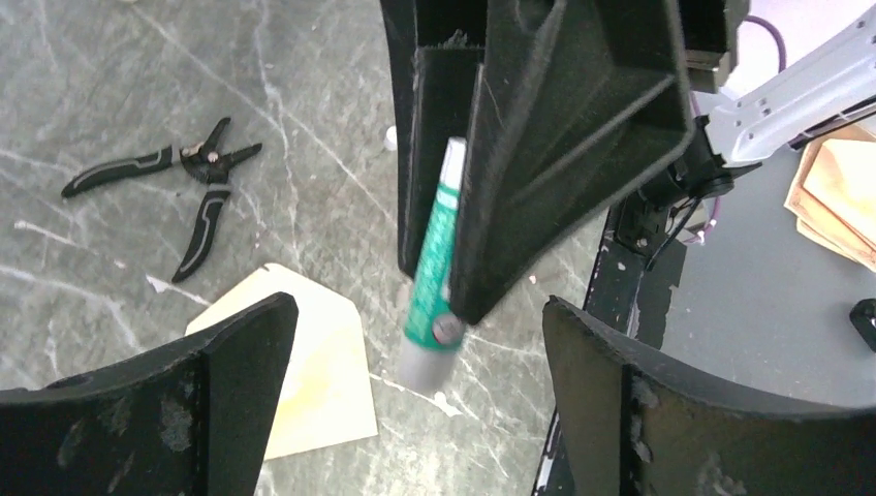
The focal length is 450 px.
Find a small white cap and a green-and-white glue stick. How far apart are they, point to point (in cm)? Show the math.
Small white cap: at (427, 364), depth ≈ 13.2 cm
Green-and-white glue stick: at (433, 326), depth ≈ 12.7 cm
Difference in the image plane ≈ 1.2 cm
Depth difference = 13.2 − 12.7 = 0.5 cm
Straight-line distance = √(difference in the image plane² + depth difference²) = √(1.2² + 0.5²) = 1.3 cm
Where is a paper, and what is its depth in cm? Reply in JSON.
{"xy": [323, 417], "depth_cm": 41.8}
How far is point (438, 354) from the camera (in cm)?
13.1
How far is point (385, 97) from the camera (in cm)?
53.1
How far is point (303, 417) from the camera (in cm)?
41.2
